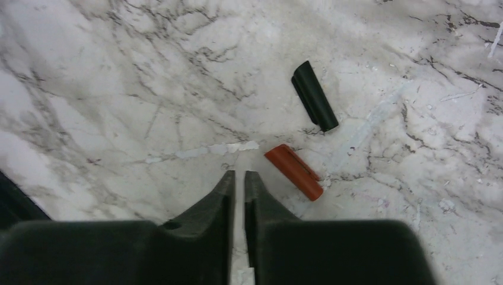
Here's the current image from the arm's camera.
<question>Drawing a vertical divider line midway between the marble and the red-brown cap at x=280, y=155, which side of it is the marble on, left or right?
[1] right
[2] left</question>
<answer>2</answer>
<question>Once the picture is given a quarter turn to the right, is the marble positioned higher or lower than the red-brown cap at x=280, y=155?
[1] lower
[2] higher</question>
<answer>2</answer>
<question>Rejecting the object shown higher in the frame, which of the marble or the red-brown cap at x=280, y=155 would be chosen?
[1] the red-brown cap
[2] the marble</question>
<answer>1</answer>
